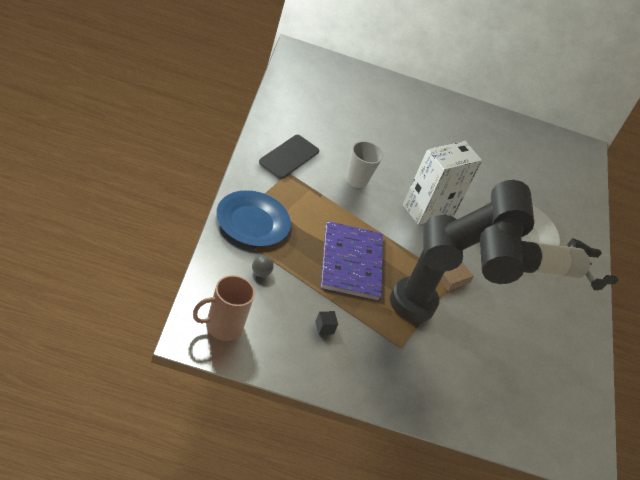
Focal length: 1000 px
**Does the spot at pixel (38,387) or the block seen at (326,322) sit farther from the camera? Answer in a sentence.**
That would be the spot at pixel (38,387).

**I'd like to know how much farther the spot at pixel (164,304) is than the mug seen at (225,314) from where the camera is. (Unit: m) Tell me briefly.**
By about 1.15 m.

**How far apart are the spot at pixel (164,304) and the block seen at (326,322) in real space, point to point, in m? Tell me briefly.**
~1.14 m

